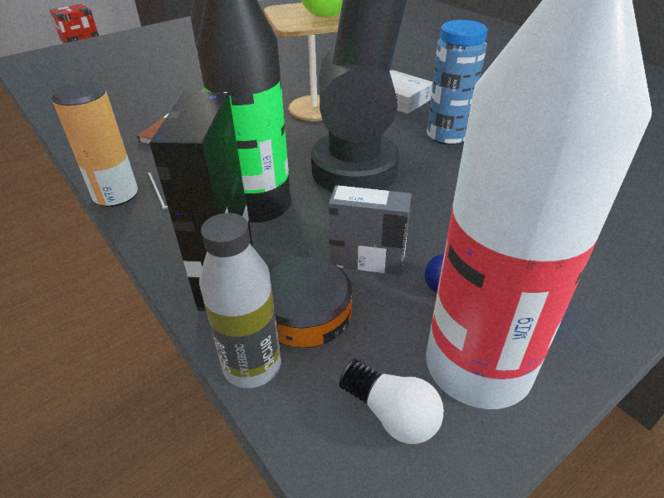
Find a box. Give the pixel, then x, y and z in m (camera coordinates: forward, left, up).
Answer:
(198, 173), at (0.361, 0.097, 0.055)

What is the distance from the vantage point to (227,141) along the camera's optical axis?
1.342ft

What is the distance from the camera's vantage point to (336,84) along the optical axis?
0.51 metres

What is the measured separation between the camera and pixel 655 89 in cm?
81.3

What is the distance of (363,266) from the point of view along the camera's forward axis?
1.630 feet

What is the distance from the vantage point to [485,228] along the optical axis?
0.28 meters

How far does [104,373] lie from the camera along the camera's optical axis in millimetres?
1379

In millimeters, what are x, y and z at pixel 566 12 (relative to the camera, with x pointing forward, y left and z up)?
(223, -105, 106)

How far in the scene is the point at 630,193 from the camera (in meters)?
0.59

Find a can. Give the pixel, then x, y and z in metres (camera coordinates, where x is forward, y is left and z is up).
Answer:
(310, 301), at (0.423, 0.019, -0.045)

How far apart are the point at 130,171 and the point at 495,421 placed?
47.2 centimetres

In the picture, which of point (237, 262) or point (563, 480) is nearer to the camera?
point (237, 262)

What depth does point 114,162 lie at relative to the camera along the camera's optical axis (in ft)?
1.82

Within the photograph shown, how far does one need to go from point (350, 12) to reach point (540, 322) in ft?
1.14

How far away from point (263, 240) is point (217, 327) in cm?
19.4

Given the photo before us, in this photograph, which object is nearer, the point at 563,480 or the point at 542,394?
the point at 542,394

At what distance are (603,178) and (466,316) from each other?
0.412 feet

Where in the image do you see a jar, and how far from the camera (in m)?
(455, 79), 0.621 m

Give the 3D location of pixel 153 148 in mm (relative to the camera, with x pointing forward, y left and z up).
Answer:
(350, 125, 71)

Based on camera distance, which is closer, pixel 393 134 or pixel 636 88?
pixel 636 88
